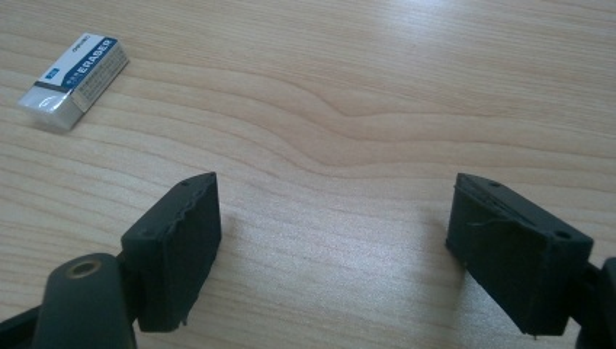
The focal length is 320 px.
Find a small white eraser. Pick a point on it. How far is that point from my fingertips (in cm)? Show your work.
Where the fingertips would meet: at (332, 192), depth ≈ 11.2 cm
Small white eraser: at (69, 86), depth ≈ 12.2 cm
Ahead = object depth − fingertip depth = 12.2 − 11.2 = 1.0 cm
Right of the fingertips ≈ -10.1 cm
Down from the fingertips ≈ -4.1 cm
Total distance = √(ahead² + right² + down²) = √(1.0² + (-10.1)² + (-4.1)²) = 10.9 cm
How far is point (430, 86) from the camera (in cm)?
13.6
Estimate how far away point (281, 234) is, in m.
0.105
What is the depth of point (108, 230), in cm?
10.6
